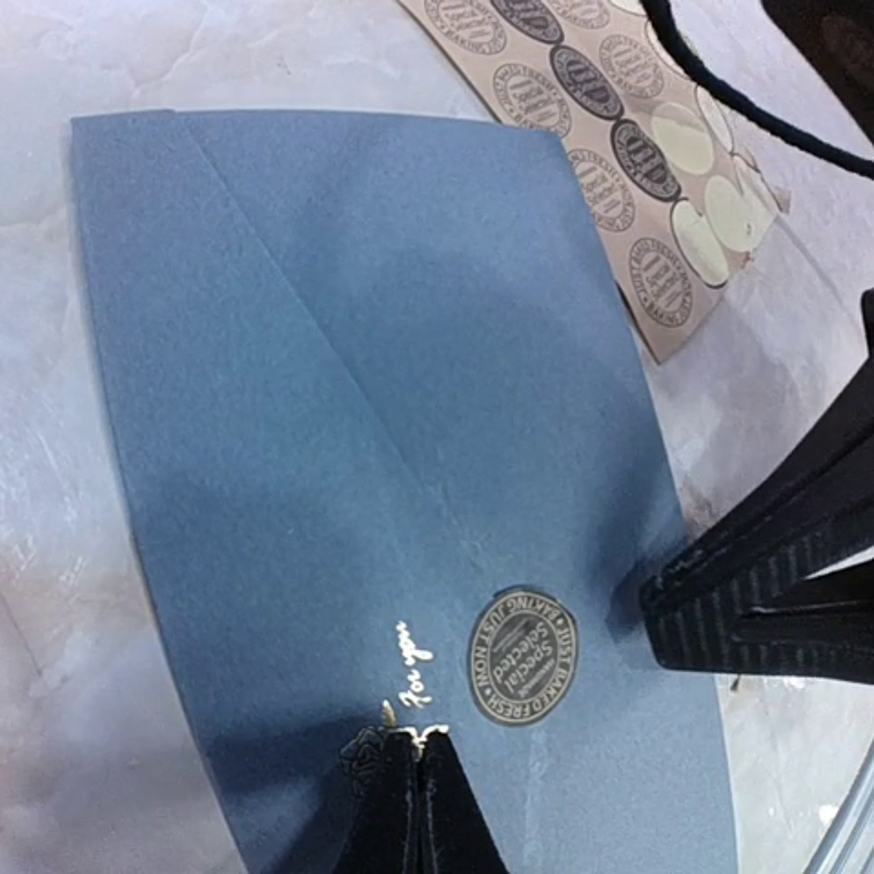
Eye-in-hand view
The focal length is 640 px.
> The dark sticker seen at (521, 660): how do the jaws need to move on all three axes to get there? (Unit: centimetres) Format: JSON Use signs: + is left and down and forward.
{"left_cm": -1.9, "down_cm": -0.3, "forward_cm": 1.9}
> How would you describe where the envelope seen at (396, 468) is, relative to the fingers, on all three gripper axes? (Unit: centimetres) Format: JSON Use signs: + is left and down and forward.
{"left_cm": 0.3, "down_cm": -3.6, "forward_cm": 3.1}
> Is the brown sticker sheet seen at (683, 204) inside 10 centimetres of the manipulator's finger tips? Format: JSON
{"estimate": false}
